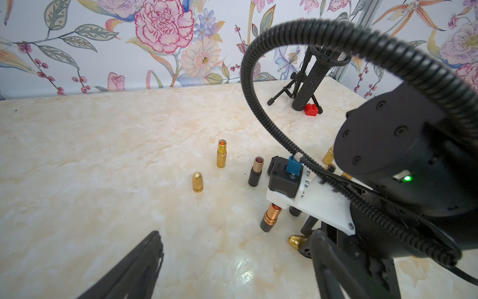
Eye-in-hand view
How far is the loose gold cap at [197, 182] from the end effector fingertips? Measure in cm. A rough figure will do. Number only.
20

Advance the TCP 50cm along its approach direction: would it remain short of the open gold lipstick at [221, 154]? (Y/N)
N

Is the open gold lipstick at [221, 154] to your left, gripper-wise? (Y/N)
Y

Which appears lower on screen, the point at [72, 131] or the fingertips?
the fingertips

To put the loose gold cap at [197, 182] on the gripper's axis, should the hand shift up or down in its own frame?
down

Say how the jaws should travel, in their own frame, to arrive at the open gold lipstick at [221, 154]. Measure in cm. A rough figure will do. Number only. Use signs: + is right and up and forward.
[-3, -7, 22]

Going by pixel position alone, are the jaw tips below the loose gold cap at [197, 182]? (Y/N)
Y

